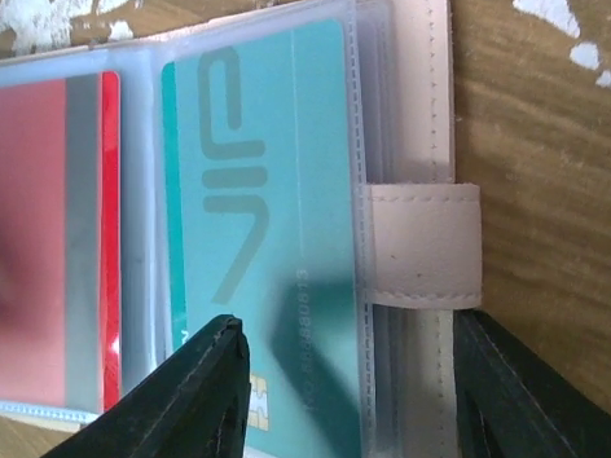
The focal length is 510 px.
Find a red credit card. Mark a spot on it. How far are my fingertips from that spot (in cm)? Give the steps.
Where the fingertips would meet: at (351, 343), depth ≈ 9.6 cm
Red credit card: at (43, 193), depth ≈ 13.3 cm
Forward = object depth - fingertip depth = 13.3 - 9.6 = 3.7 cm
Right of the fingertips ≈ -8.1 cm
Down from the fingertips ≈ -2.6 cm
Distance = √(forward² + right² + down²) = √(3.7² + (-8.1)² + (-2.6)²) = 9.3 cm
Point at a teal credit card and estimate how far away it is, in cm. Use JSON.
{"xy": [256, 114], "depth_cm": 10.4}
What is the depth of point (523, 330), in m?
0.093
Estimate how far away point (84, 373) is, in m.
0.127
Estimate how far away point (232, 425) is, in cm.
9.1
